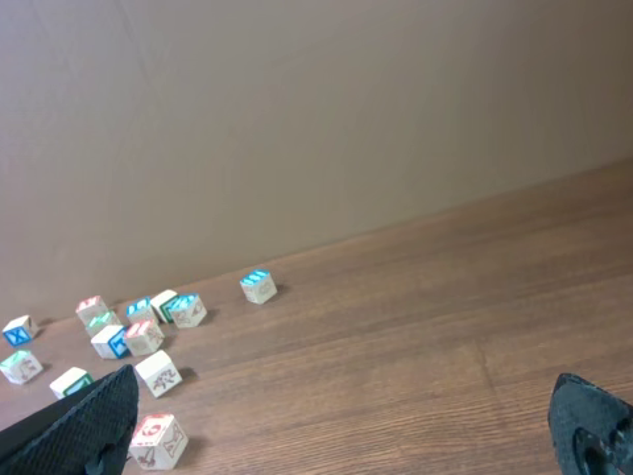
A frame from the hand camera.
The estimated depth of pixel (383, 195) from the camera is 0.62m.
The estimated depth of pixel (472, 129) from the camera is 0.58m.
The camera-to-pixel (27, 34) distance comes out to 0.55m.
